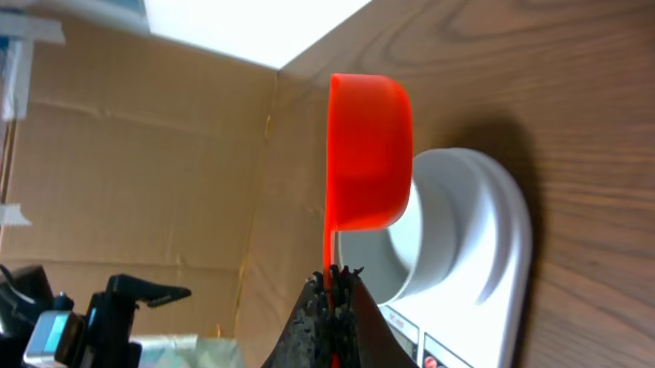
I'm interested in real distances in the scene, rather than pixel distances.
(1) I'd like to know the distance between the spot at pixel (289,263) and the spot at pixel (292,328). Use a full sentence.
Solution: The direct distance between the spot at pixel (289,263) and the spot at pixel (292,328) works out to 0.644 m.
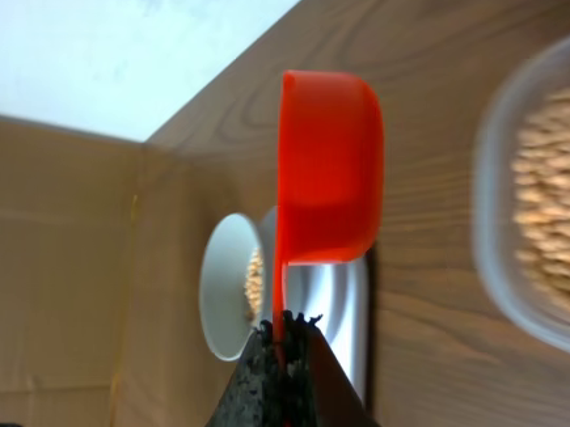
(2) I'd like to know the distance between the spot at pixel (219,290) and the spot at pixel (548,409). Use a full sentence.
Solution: The direct distance between the spot at pixel (219,290) and the spot at pixel (548,409) works out to 0.272 m.
